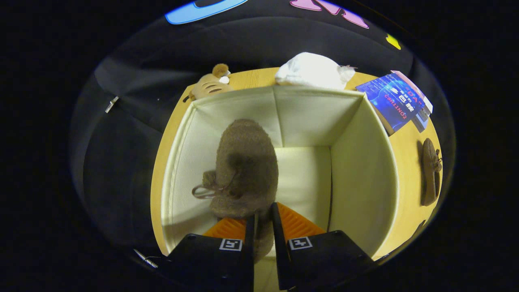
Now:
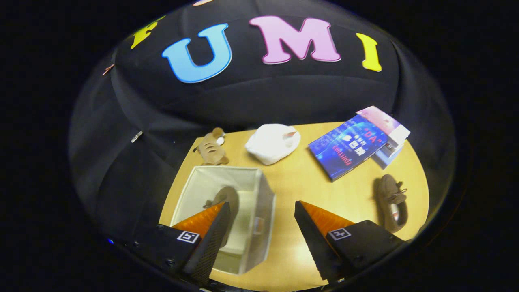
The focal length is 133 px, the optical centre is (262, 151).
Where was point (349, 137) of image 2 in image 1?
[396, 90]
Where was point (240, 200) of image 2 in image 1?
[279, 164]
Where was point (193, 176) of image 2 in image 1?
[191, 119]
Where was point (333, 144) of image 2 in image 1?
[384, 93]
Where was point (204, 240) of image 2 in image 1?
on the gripper
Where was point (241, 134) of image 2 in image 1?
[253, 73]
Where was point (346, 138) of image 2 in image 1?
[394, 91]
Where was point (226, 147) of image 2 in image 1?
[234, 86]
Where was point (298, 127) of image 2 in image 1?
hidden
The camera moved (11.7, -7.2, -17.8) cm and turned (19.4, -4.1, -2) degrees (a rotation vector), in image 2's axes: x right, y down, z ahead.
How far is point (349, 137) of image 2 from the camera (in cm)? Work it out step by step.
Match in image 1: (396, 90)
Lens distortion: too large to triangulate
Estimated depth ≈ 39.6 cm
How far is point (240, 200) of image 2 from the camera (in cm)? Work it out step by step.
Match in image 1: (279, 164)
Lens distortion: too large to triangulate
Estimated depth ≈ 39.9 cm
